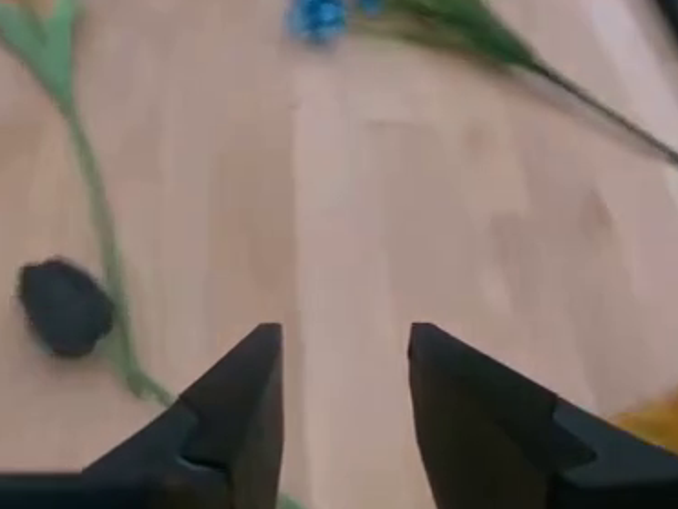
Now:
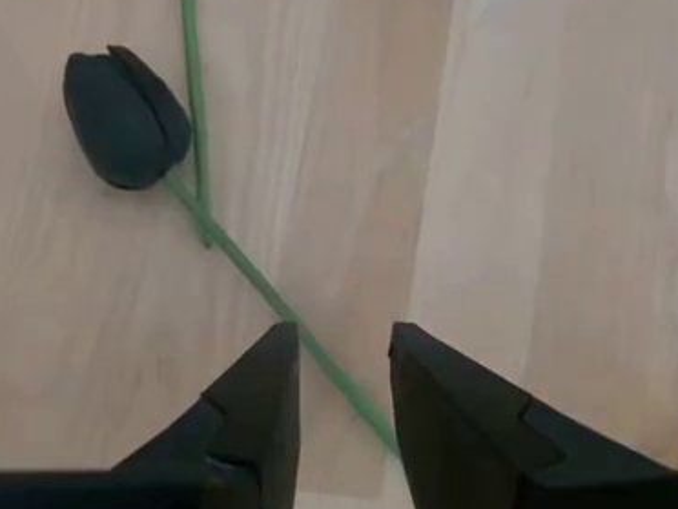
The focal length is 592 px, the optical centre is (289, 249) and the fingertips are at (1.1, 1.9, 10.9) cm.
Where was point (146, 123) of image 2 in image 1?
[81, 304]
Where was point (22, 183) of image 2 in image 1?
out of view
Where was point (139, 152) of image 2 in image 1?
[78, 326]
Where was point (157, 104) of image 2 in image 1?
[87, 291]
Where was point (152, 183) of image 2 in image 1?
[89, 350]
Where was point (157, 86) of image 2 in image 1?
[88, 278]
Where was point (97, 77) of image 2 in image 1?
[45, 276]
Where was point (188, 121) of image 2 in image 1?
[111, 300]
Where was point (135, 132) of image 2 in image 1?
[74, 311]
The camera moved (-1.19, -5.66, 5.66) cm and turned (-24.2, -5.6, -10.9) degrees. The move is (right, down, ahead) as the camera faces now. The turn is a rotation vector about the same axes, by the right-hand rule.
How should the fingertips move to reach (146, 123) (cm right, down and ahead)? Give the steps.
Same point in image 1: (81, 304)
Lens distortion: small
With the camera's turn undone = (81, 304) rotated by (24.2, 5.6, 10.9) degrees = (151, 12)
Shift in y = 12 - 123 = -111 px
Pixels from centre = 12 - 249 = -237 px
Depth = (focal length * move down - pixels from centre * move ahead) / shift = (592 * (-5.66) - (-237) * 5.66) / (-111) = (-3350.72 - (-1341.42)) / (-111) = -2009.3 / (-111) = 18.1 cm
Right of the camera = (x - centre x) * depth / focal length = (146 - 289) * 18.1 / 592 = -4.4 cm
Down from the camera = (y - centre y) * depth / focal length = (123 - 249) * 18.1 / 592 = -3.9 cm
From the fingertips = (right, down, depth) - fingertips = (-4.4, -3.9, 18.1) - (1.1, 1.9, 10.9) = (-5.5, -5.8, 7.2) cm
Between the fingers? no
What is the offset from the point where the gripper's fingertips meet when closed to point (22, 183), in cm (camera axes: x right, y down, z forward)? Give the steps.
Same point in image 1: out of view, so can't triangulate
Depth by eye: about 20.0 cm
Right of the camera = (x - centre x) * depth / focal length = (22 - 289) * 20.0 / 592 = -9.0 cm
Down from the camera = (y - centre y) * depth / focal length = (183 - 249) * 20.0 / 592 = -2.2 cm
From the fingertips = (right, down, depth) - fingertips = (-9.0, -2.2, 20.0) - (1.1, 1.9, 10.9) = (-10.1, -4.1, 9.1) cm
Between the fingers? no
